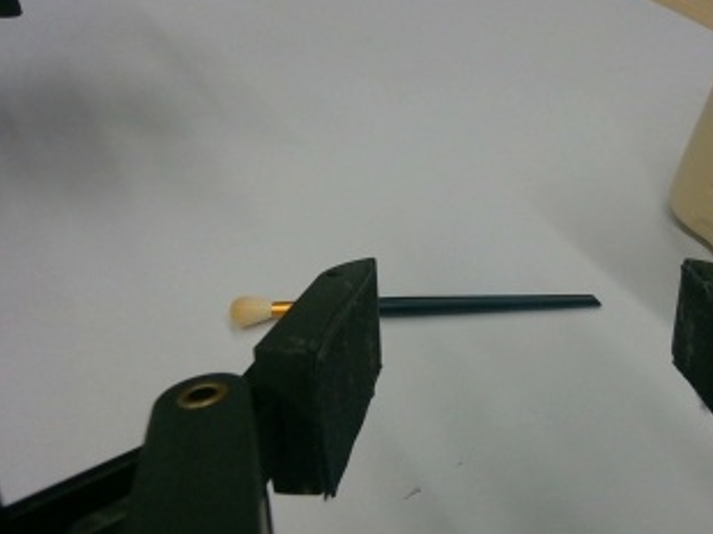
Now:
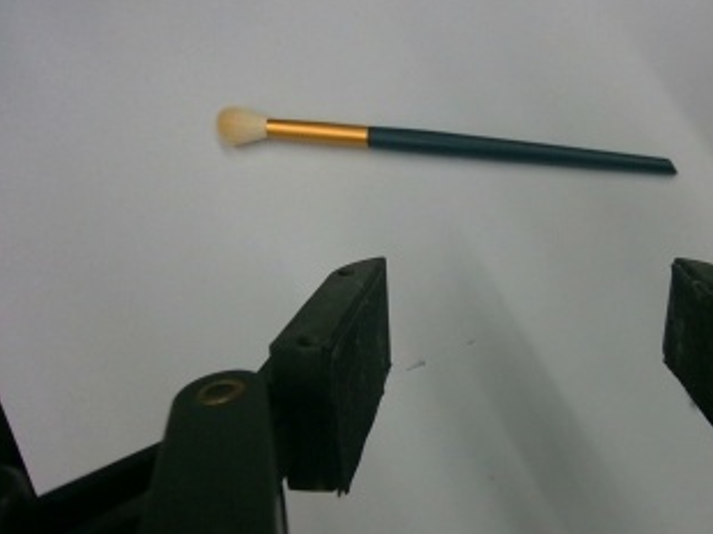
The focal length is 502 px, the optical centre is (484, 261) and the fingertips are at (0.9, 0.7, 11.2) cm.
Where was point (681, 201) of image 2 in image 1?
[610, 324]
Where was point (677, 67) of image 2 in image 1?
[583, 233]
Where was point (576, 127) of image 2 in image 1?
[517, 282]
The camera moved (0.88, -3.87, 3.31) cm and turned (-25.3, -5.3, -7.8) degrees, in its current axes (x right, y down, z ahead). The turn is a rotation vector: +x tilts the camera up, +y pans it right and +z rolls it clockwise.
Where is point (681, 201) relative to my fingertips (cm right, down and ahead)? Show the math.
Same point in image 1: (610, 324)
Lens distortion: small
With the camera's turn undone = (610, 324) rotated by (25.3, 5.3, 7.8) degrees = (672, 117)
Disparity in y = 117 − 201 = -84 px
Pixels from centre = 117 − 261 = -144 px
Depth = (focal length × move down − pixels from centre × move ahead) / disparity = (502 × (-3.87) − (-144) × 3.31) / (-84) = (-1942.74 − (-476.64)) / (-84) = -1466.1 / (-84) = 17.5 cm
Right of the camera = (x − centre x) × depth / focal length = (681 − 484) × 17.5 / 502 = 6.9 cm
Down from the camera = (y − centre y) × depth / focal length = (201 − 261) × 17.5 / 502 = -2.1 cm
From the fingertips = (right, down, depth) − fingertips = (6.9, -2.1, 17.5) − (0.9, 0.7, 11.2) = (6.0, -2.8, 6.3) cm
Would the fingertips close on that exact spot? no
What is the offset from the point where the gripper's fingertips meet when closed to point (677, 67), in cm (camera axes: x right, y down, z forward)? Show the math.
Same point in image 1: (583, 233)
Lens distortion: small
With the camera's turn undone = (583, 233) rotated by (25.3, 5.3, 7.8) degrees = (670, 6)
Disparity in y = 6 − 67 = -61 px
Pixels from centre = 6 − 261 = -255 px
Depth = (focal length × move down − pixels from centre × move ahead) / disparity = (502 × (-3.87) − (-255) × 3.31) / (-61) = (-1942.74 − (-844.05)) / (-61) = -1098.69 / (-61) = 18.0 cm
Right of the camera = (x − centre x) × depth / focal length = (677 − 484) × 18.0 / 502 = 6.9 cm
Down from the camera = (y − centre y) × depth / focal length = (67 − 261) × 18.0 / 502 = -7.0 cm
From the fingertips = (right, down, depth) − fingertips = (6.9, -7.0, 18.0) − (0.9, 0.7, 11.2) = (6.0, -7.7, 6.8) cm
Would the fingertips close on that exact spot? no
